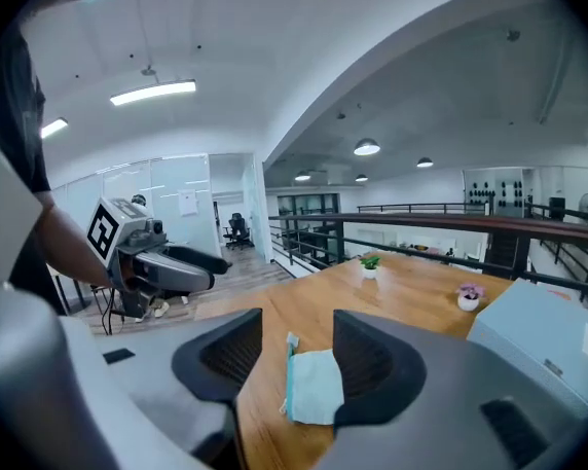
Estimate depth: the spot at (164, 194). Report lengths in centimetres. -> 222.5
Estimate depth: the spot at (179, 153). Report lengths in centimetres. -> 224.6
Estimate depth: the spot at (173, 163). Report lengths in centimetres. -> 222.5
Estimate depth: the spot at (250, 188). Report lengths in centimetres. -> 340.6
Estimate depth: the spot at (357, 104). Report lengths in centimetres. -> 256.9
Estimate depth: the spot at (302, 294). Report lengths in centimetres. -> 54.0
